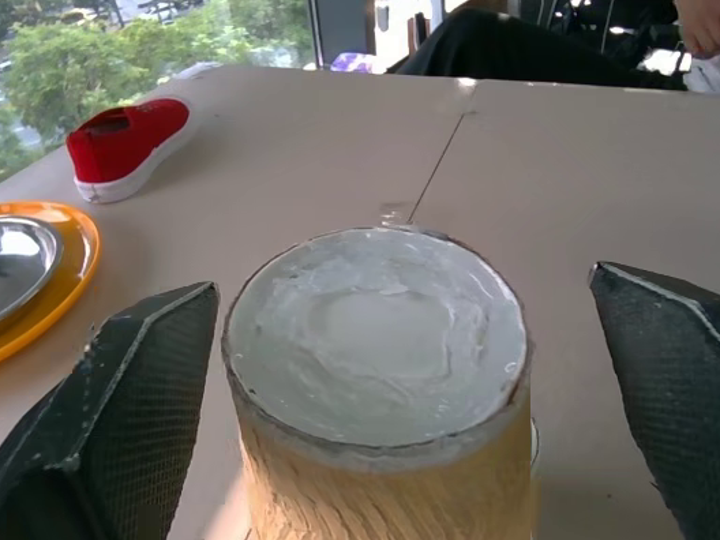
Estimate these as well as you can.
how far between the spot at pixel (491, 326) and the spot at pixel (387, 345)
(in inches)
Just about 0.7 in.
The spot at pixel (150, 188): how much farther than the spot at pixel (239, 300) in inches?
Roughly 16.4 in.
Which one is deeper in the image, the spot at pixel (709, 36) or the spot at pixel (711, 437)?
the spot at pixel (709, 36)
